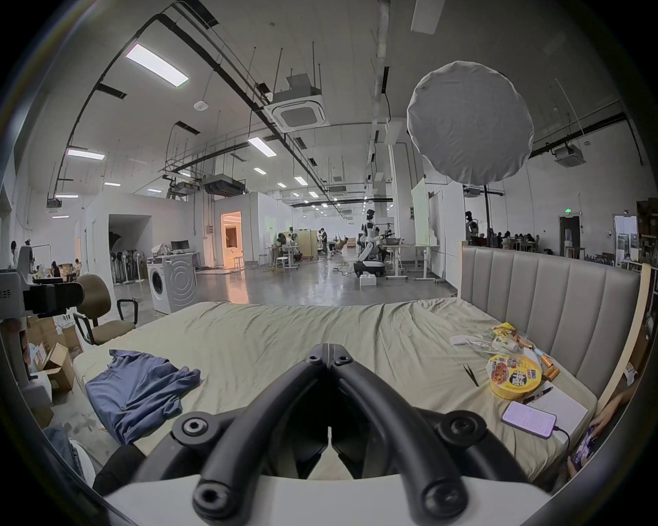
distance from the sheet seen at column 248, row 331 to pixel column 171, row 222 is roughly 8.0m
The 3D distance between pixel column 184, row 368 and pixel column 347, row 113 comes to 7.3m.
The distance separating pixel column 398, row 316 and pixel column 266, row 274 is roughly 5.2m.
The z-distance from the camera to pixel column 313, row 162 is 8.5m.
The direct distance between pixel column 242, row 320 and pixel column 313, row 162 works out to 9.1m.
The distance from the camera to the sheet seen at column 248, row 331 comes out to 0.9m.
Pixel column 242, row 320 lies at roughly 1.0m from the camera.
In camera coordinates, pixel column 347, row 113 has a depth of 5.2m.
